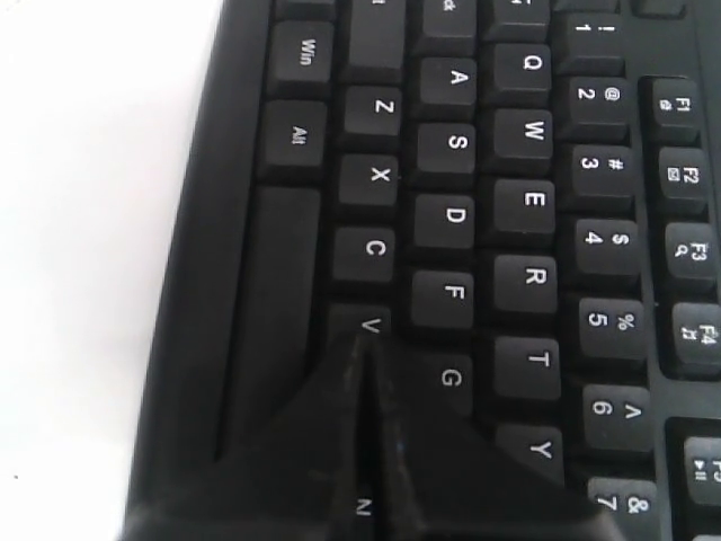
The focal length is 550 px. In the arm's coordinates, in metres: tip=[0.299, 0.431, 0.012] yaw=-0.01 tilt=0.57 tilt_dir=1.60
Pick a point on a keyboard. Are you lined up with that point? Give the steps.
Keyboard: pixel (452, 145)
Spot straight below the gripper: (366, 402)
Error right in the picture ≈ 0.020 m
Error up in the picture ≈ 0.062 m
Picture right, in the arm's axes = (cos(yaw), sin(yaw)) = (cos(-0.01), sin(-0.01)) = (1.000, -0.010)
Picture up, in the arm's axes = (-sin(yaw), cos(yaw)) = (0.010, 1.000)
Move = error right × picture right + error up × picture up = 0.020 × (1.000, -0.010) + 0.062 × (0.010, 1.000) = (0.021, 0.062) m
Goal = tip + move = (0.299, 0.431) + (0.021, 0.062) = (0.320, 0.493) m
Distance to move = √(0.021² + 0.062²) = 0.065 m
Lined up (within 0.02 m)? 0.065 ≥ 0.02, so no
